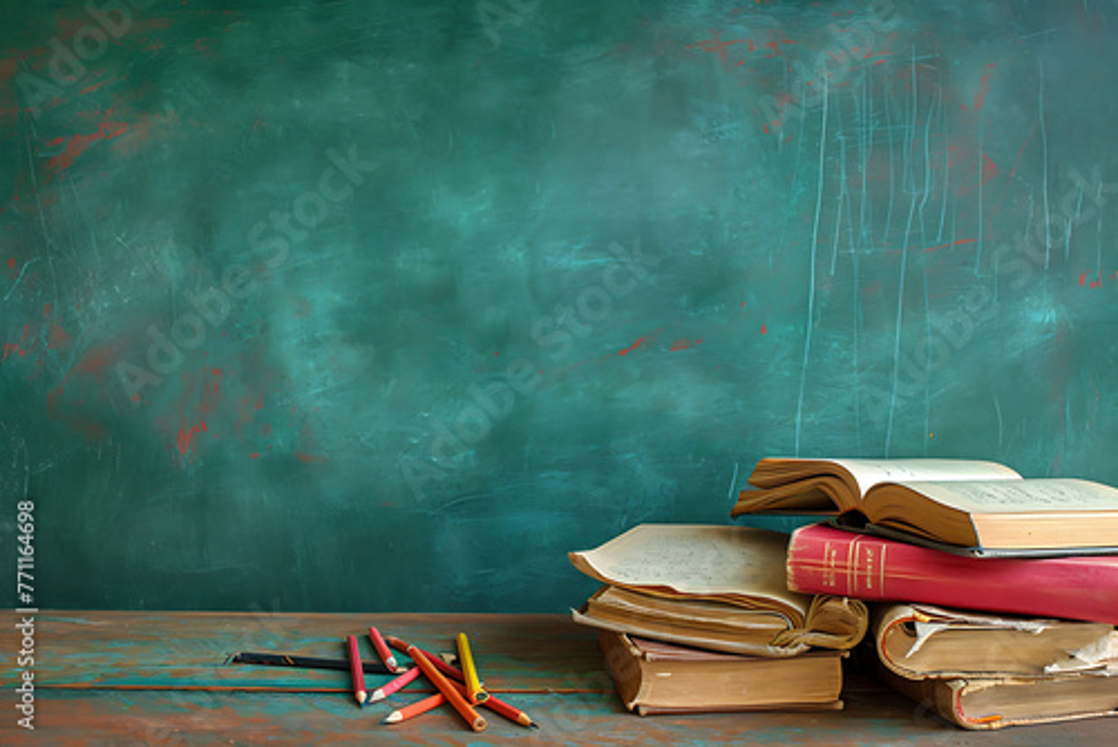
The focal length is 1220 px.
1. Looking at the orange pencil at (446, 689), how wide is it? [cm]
About 1.0 centimetres
